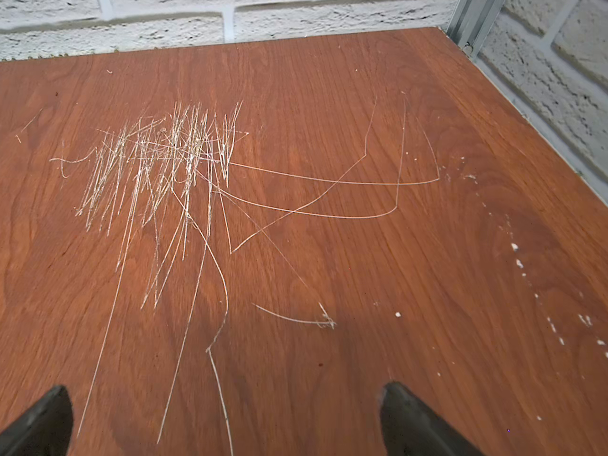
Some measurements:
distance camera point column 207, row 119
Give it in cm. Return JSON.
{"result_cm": 27.5}
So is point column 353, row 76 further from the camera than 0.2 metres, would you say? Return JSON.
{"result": true}
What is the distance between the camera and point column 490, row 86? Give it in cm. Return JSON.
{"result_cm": 34.1}
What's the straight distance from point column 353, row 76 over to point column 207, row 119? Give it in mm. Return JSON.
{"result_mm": 154}
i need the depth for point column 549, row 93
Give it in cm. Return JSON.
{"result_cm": 34.9}
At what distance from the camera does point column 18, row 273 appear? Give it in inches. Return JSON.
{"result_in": 6.7}
